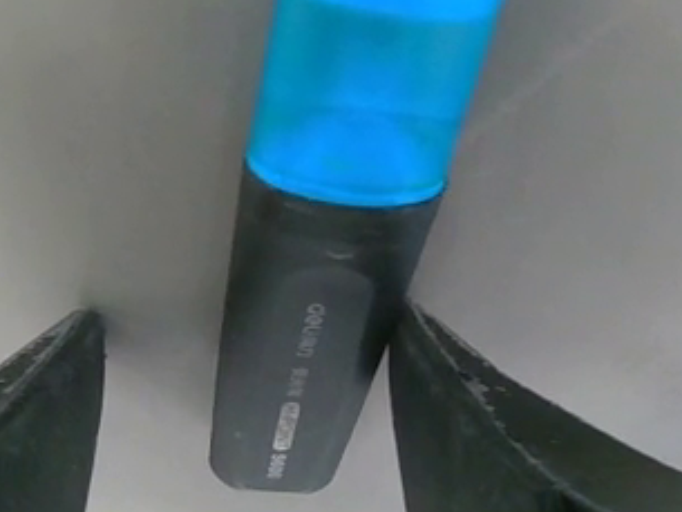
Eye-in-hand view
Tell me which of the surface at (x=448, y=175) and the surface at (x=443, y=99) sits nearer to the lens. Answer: The surface at (x=443, y=99).
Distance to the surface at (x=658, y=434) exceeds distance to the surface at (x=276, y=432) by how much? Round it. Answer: 0.03 m.
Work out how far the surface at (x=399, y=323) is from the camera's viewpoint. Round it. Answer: 0.14 m.
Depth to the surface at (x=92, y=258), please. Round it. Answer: 0.14 m.
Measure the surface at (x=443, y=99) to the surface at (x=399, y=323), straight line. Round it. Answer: 0.05 m.
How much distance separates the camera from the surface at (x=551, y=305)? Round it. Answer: 0.15 m.
